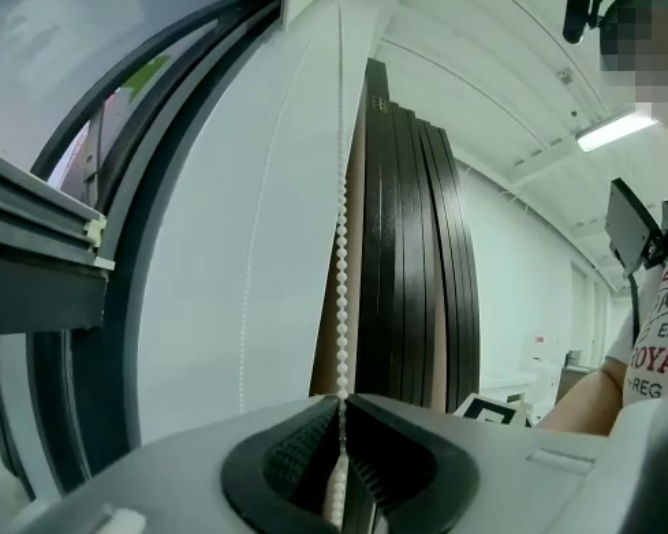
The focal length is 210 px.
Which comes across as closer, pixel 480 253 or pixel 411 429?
pixel 411 429

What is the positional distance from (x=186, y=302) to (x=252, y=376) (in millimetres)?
129

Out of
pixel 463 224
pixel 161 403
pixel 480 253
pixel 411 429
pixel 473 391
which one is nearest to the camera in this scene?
pixel 411 429

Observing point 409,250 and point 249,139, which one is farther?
point 409,250

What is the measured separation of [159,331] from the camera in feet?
0.71

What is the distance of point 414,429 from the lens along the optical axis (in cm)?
5.9

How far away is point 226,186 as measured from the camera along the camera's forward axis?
27.2 cm

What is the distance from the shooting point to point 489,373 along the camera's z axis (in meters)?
1.43

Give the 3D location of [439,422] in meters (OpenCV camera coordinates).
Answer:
(0.042, 0.060, 0.061)

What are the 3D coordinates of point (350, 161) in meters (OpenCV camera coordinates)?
(0.031, -0.207, 0.390)

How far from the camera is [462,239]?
550 mm

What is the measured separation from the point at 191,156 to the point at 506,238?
2.60 meters

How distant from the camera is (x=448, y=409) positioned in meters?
0.43

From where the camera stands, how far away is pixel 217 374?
0.22 meters

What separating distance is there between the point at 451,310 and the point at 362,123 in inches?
19.65

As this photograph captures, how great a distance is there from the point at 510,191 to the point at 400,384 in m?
2.65

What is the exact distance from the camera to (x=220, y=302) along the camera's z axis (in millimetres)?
241
